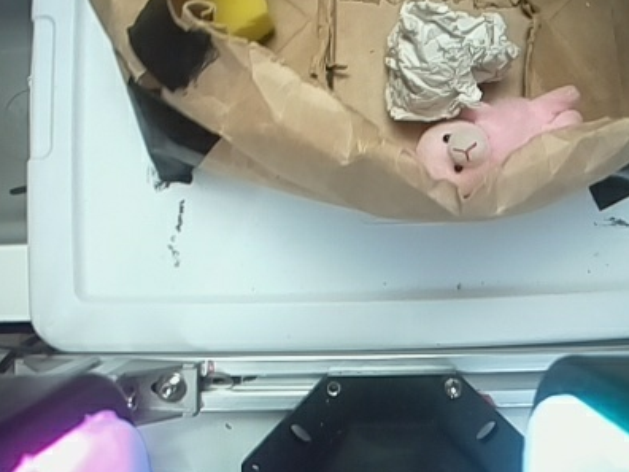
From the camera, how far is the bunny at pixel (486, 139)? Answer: Roughly 24.3 cm.
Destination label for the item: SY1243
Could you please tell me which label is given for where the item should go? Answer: SY1243
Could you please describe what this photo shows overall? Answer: A brown paper bag or liner, held with black tape, sits on a white plastic surface and contains a pink plush animal, a crumpled ball of whitish paper or foil and a yellow object. Below the white surface are a metal rail and a black bracket, with dark gripper parts at the bottom corners, one lit pink-purple and the other pale cyan.
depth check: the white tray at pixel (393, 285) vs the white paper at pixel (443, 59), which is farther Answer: The white tray lies farther out.
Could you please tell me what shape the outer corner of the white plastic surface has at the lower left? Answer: The corner is rounded.
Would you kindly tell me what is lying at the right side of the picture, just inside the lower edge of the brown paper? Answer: A pink plush animal
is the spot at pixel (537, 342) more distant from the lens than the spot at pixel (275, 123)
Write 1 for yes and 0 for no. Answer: 1
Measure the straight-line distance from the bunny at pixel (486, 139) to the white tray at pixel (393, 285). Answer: About 9.1 cm.
